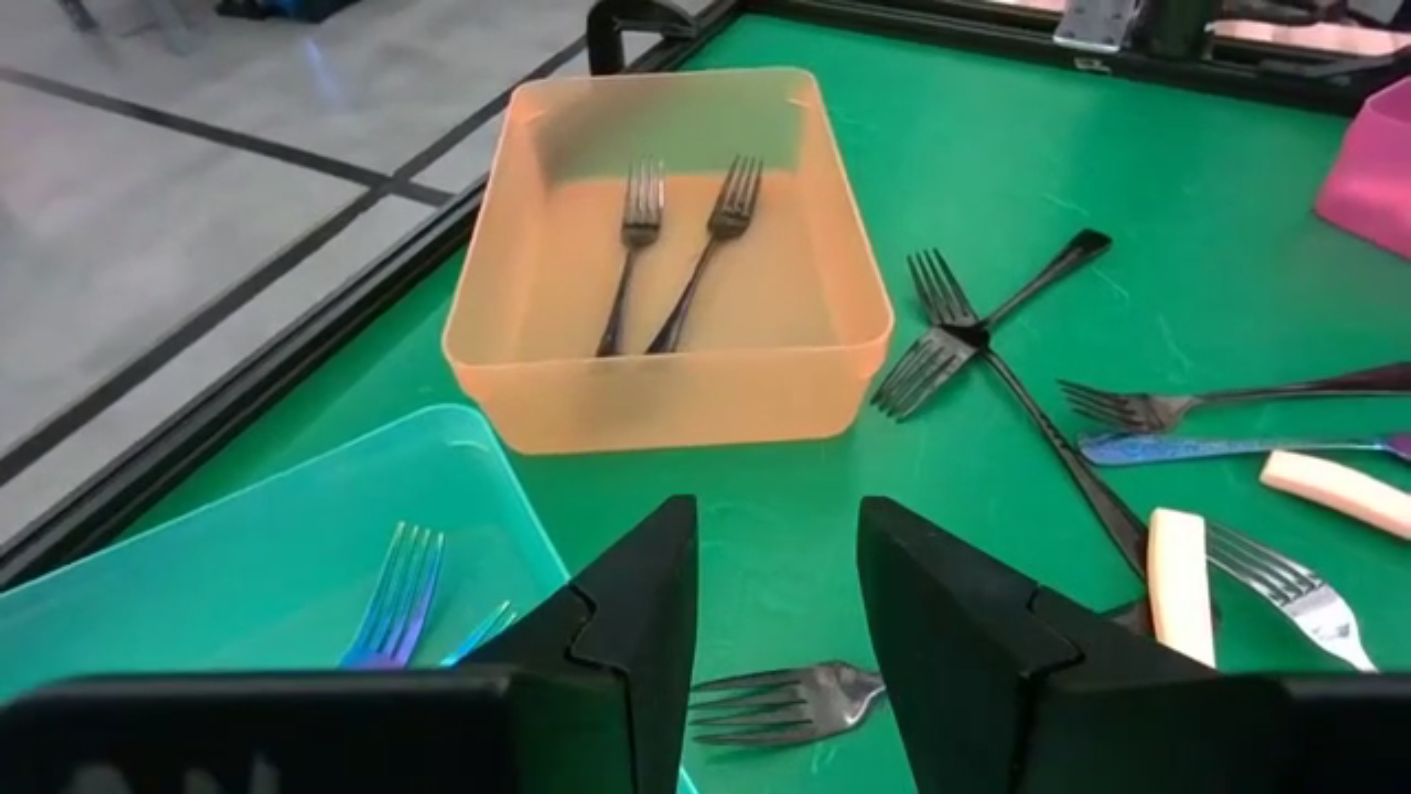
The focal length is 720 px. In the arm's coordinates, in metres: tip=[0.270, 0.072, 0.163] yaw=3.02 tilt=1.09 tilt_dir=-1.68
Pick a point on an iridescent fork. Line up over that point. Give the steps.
Iridescent fork: at (393, 601)
Going straight down, the gripper lands: below the picture
Error right in the picture ≈ -0.136 m
Error up in the picture ≈ 0.070 m
Picture right, in the arm's axes = (cos(yaw), sin(yaw)) = (cos(3.02), sin(3.02)) = (-0.993, 0.121)
Picture up, in the arm's axes = (-sin(yaw), cos(yaw)) = (-0.121, -0.993)
Move = error right × picture right + error up × picture up = -0.136 × (-0.993, 0.121) + 0.070 × (-0.121, -0.993) = (0.127, -0.086) m
Target = tip + move = (0.270, 0.072) + (0.127, -0.086) = (0.397, -0.014) m
Length of the move = √(0.127² + (-0.086)²) = 0.153 m
Lined up to begin with (within 0.02 m)? 0.153 ≥ 0.02, so no
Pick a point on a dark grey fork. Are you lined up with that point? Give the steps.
Dark grey fork: at (783, 704)
Going straight down, the gripper lands: below the picture
Error right in the picture ≈ 0.013 m
Error up in the picture ≈ 0.033 m
Picture right, in the arm's axes = (cos(yaw), sin(yaw)) = (cos(3.02), sin(3.02)) = (-0.993, 0.121)
Picture up, in the arm's axes = (-sin(yaw), cos(yaw)) = (-0.121, -0.993)
Move = error right × picture right + error up × picture up = 0.013 × (-0.993, 0.121) + 0.033 × (-0.121, -0.993) = (-0.017, -0.031) m
Target = tip + move = (0.270, 0.072) + (-0.017, -0.031) = (0.253, 0.041) m
Length of the move = √((-0.017)² + (-0.031)²) = 0.035 m
Lined up (within 0.02 m)? 0.035 ≥ 0.02, so no
